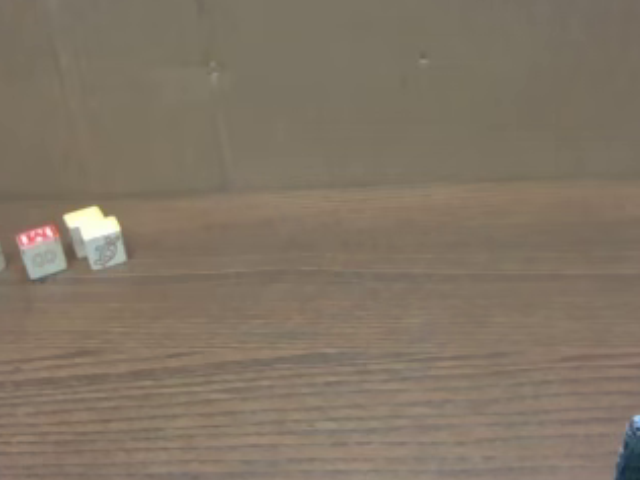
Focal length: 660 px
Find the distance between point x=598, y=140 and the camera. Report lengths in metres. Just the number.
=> 0.58
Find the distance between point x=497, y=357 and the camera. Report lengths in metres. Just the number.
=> 0.40
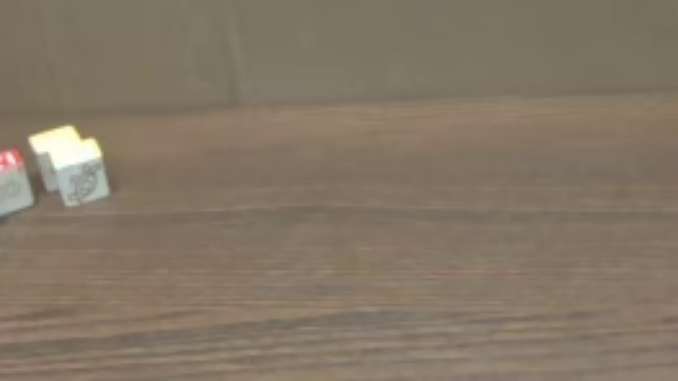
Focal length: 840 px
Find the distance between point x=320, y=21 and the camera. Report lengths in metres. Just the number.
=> 0.60
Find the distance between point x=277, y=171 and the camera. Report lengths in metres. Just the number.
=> 0.55
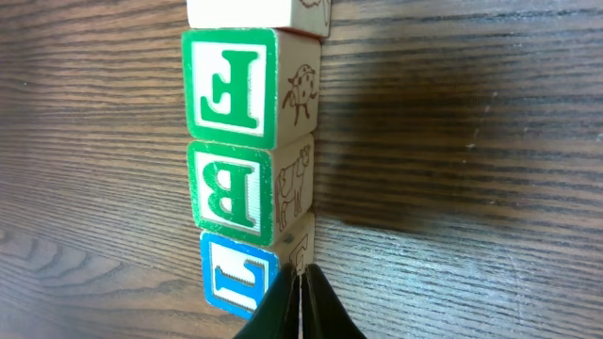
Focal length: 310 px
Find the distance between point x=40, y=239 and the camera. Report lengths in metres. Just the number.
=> 0.22
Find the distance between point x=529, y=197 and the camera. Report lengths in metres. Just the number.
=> 0.09
